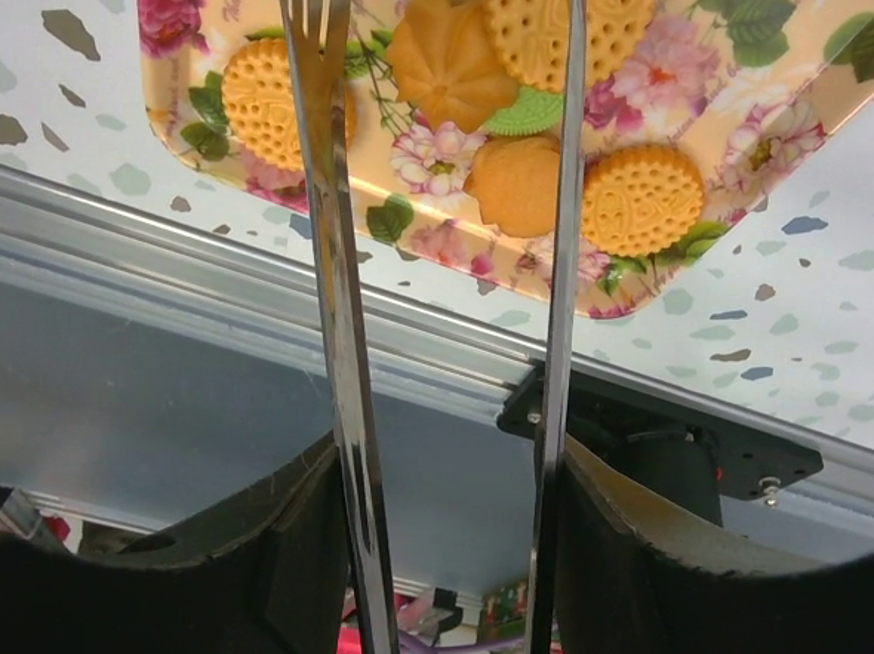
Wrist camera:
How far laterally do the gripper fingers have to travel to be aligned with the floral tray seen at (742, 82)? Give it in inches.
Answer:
Right by 3.7in.
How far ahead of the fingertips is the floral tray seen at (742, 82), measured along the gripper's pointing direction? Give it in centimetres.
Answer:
10.8cm.
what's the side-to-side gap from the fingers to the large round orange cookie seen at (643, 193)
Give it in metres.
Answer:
Right by 0.071m.
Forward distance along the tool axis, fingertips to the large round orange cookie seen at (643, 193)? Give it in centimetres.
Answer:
10.2cm.
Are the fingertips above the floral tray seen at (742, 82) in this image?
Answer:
No.
